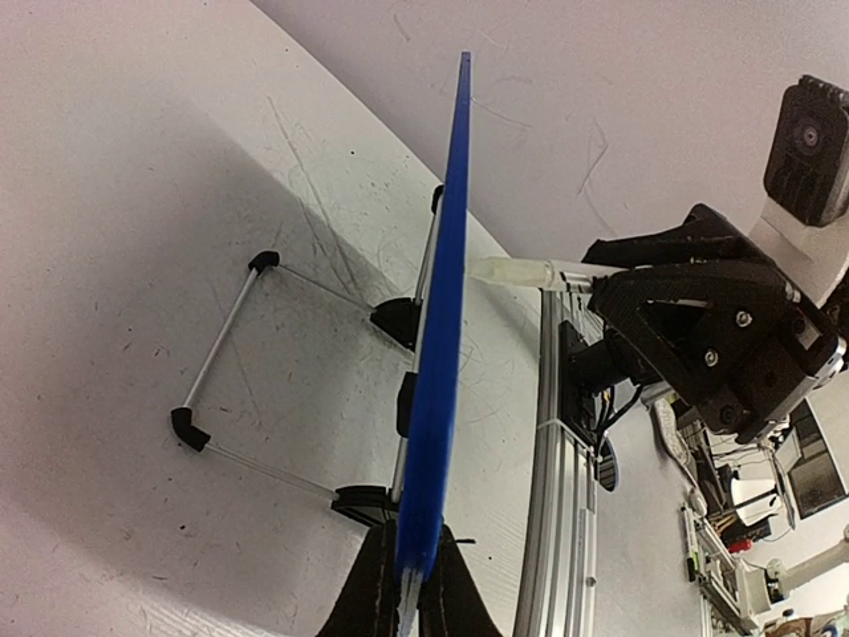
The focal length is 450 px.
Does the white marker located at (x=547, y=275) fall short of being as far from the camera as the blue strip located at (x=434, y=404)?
no
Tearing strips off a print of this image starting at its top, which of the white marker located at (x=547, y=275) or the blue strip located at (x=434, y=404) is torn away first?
the white marker
